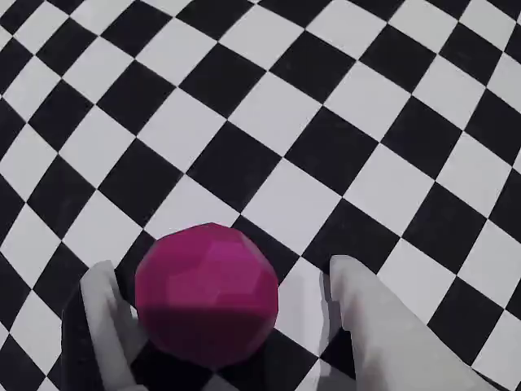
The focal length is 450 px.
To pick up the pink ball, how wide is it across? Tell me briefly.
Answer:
For the pink ball, the width is 1.3in.
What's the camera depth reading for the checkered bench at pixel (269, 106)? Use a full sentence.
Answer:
The distance between the lens and the checkered bench is 5.2in.
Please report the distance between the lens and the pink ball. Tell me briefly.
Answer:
The pink ball lies at roughly 3.4in from the camera.
